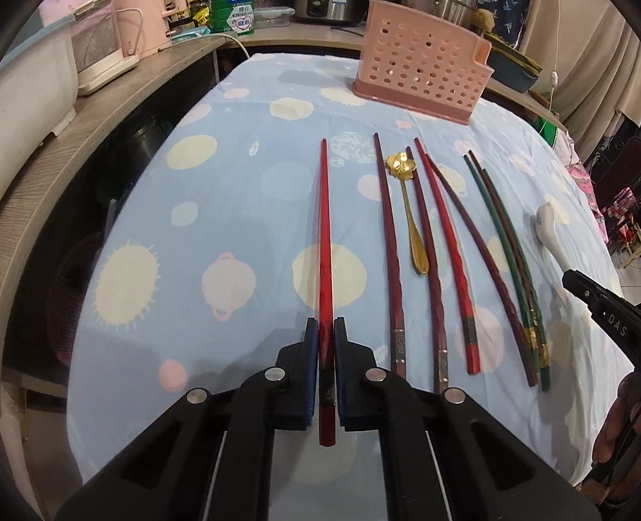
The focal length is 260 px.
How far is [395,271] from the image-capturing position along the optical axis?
0.163 meters

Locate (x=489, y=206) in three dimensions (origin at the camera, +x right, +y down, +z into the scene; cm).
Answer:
(16.7, -5.3, 20.8)

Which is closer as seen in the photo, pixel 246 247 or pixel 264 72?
pixel 246 247

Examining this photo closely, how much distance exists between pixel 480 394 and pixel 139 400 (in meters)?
0.215

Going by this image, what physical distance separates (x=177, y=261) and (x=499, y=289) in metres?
0.239

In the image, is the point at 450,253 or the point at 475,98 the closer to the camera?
the point at 450,253

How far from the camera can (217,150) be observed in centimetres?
20.9

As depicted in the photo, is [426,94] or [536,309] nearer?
[536,309]

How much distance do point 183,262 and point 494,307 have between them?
0.226 meters

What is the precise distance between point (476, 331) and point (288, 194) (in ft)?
0.558

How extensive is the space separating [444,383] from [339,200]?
14.9 cm

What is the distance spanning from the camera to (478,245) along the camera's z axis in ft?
0.600

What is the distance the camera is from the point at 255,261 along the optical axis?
6.28 inches

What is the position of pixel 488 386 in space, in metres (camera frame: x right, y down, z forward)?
(0.113, 0.086, 0.129)

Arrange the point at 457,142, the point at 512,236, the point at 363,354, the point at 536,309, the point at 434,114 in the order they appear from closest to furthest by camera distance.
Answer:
the point at 363,354
the point at 536,309
the point at 512,236
the point at 457,142
the point at 434,114

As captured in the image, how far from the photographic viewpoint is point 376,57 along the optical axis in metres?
0.241

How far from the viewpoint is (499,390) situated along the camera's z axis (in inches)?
5.02

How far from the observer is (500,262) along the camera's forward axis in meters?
0.179

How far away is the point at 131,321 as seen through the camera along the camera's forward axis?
0.130 metres

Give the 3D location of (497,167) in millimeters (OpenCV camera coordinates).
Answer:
(222, -117, 248)

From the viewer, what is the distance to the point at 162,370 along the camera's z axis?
11.9cm

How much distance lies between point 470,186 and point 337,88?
22.2 cm

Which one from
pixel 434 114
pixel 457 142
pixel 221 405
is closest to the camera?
pixel 221 405
